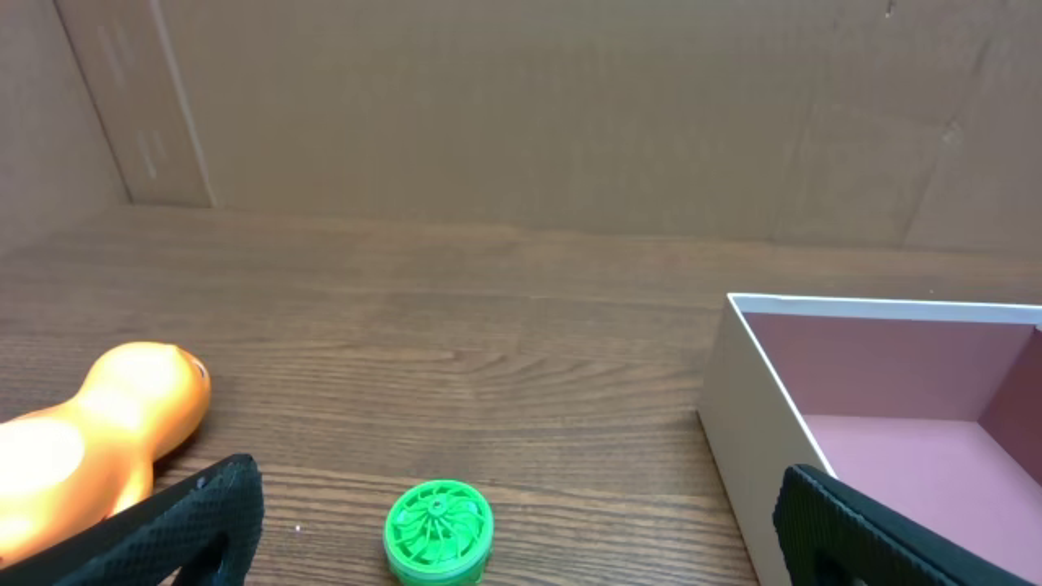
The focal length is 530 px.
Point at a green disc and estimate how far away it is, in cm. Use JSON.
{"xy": [440, 526], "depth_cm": 24.4}
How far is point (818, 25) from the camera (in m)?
0.486
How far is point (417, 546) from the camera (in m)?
0.235
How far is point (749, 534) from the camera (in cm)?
26.3
